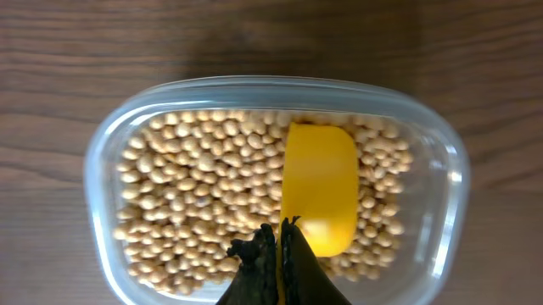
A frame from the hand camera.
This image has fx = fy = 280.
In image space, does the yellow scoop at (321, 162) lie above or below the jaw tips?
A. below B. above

B

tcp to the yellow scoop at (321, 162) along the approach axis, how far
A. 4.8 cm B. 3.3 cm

B

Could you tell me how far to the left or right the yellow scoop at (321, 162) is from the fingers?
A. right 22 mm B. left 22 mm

A

